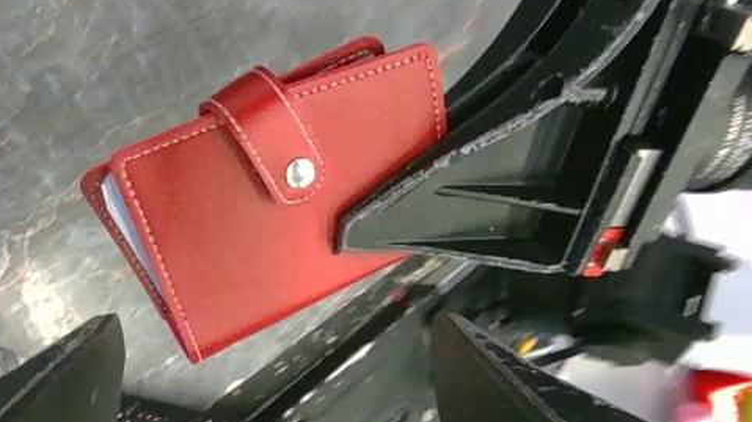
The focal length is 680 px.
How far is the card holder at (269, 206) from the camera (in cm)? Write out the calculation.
Physical size ≈ 11.2 cm
Edges: (130, 264), (443, 105)
Size in the image = sqrt((443 - 130)^2 + (264 - 105)^2) = 351 px
Depth = focal length * physical size / size in the image = 680 * 11.2 / 351 = 21.7 cm
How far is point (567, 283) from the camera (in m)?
0.48
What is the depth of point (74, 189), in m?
0.32
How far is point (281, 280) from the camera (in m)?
0.23
